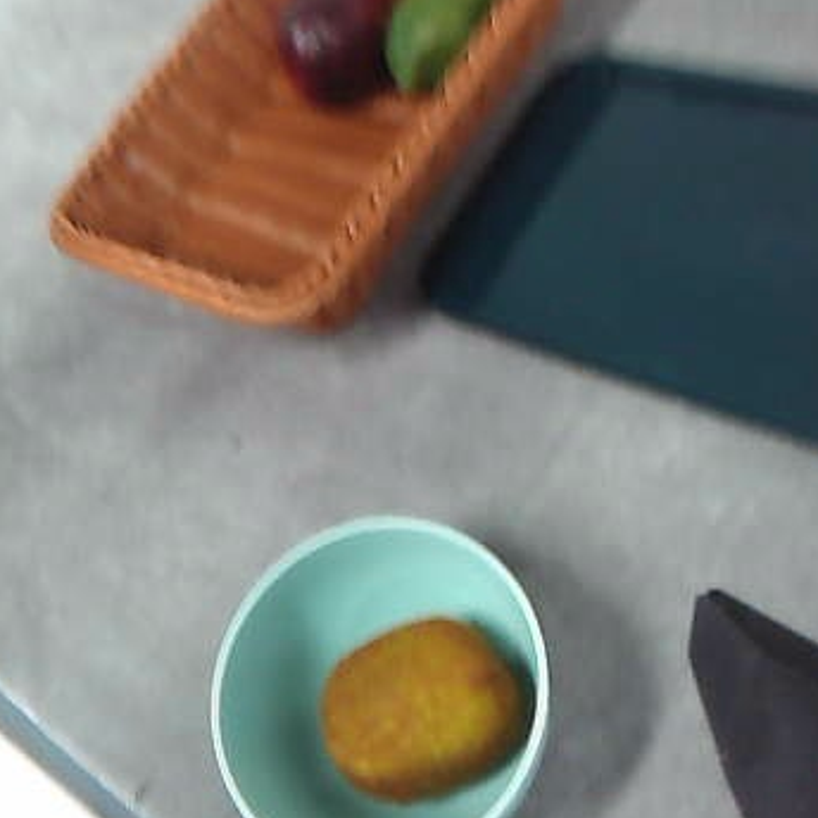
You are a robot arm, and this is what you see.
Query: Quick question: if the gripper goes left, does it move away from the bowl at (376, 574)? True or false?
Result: True.
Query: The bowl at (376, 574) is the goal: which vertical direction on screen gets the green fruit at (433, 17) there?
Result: down
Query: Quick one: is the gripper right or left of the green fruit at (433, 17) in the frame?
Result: left
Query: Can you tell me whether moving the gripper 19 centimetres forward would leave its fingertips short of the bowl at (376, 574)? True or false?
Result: True.
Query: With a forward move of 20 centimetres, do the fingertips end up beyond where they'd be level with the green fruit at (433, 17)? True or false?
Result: False.
